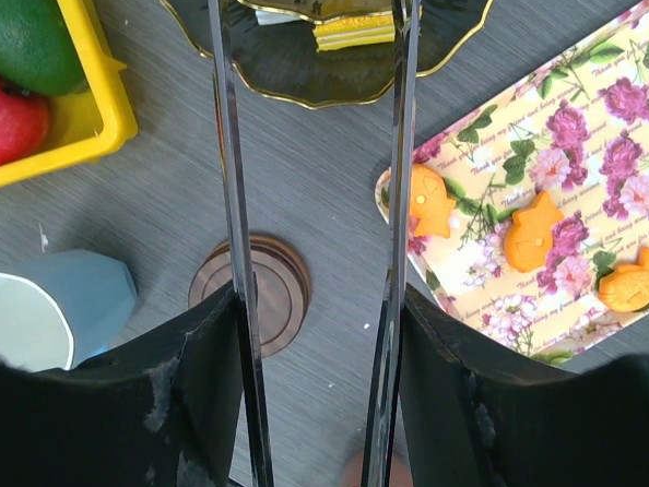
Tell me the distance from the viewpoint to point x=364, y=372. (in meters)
0.368 m
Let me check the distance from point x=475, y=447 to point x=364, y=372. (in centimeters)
31.5 cm
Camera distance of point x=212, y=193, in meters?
0.343 m
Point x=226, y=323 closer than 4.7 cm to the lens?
Nope
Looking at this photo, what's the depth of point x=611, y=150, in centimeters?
32.6 cm
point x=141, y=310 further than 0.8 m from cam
Nope
